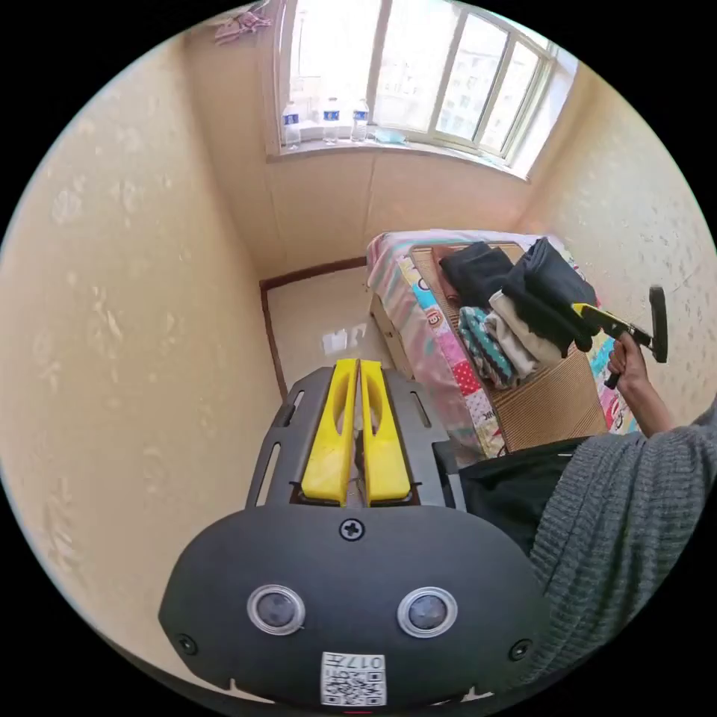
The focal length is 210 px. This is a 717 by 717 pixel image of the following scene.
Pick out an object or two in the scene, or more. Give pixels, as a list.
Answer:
- colourful patterned sheet [441, 336]
- black pants [549, 287]
- grey sleeve [620, 508]

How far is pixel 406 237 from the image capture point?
0.461 meters
